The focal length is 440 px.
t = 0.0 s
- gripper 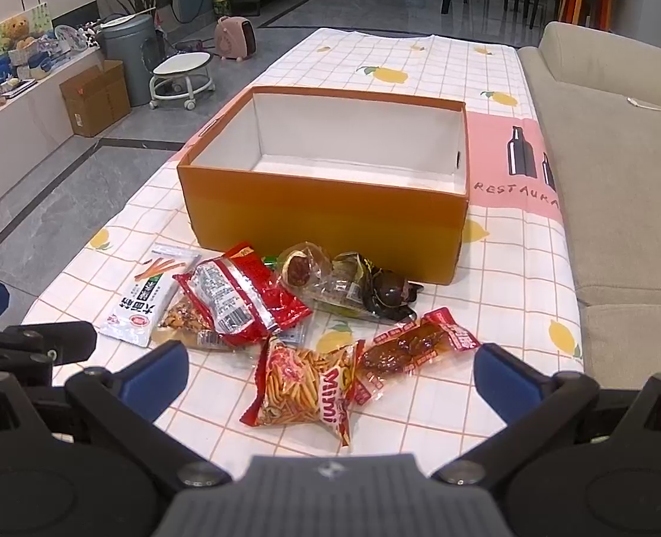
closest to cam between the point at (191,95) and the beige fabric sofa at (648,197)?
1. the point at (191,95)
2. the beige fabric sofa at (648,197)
2

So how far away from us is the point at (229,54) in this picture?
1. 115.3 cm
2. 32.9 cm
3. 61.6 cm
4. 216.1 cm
4

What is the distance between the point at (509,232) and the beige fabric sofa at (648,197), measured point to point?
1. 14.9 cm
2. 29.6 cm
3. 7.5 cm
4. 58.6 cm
2

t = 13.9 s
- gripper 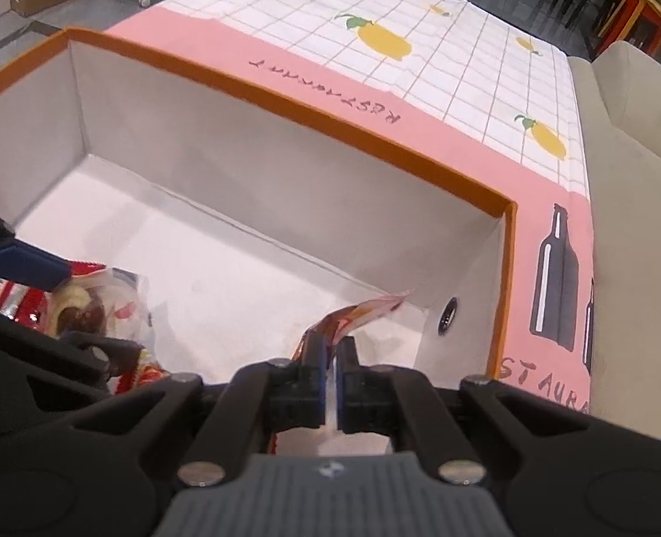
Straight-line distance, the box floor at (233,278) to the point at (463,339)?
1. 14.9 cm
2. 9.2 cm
1

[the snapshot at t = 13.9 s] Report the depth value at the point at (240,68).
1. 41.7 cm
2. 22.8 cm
1

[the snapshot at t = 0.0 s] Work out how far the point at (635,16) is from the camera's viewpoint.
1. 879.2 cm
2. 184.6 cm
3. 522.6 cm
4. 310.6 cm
2

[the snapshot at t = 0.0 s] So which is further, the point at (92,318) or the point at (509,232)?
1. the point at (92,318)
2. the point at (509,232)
2

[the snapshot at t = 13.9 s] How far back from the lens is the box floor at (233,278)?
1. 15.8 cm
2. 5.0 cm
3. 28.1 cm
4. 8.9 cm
3

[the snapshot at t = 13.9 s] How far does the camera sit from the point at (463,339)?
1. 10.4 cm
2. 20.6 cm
2

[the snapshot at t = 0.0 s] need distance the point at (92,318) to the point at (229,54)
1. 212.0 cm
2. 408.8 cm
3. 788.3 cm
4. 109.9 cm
1

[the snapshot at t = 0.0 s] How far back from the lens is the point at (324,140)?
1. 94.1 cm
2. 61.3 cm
2

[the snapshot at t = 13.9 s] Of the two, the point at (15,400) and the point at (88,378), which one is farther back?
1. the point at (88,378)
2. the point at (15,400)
1

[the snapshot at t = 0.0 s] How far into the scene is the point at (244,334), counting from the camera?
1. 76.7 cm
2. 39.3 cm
2

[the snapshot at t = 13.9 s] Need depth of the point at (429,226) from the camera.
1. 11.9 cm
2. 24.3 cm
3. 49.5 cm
2

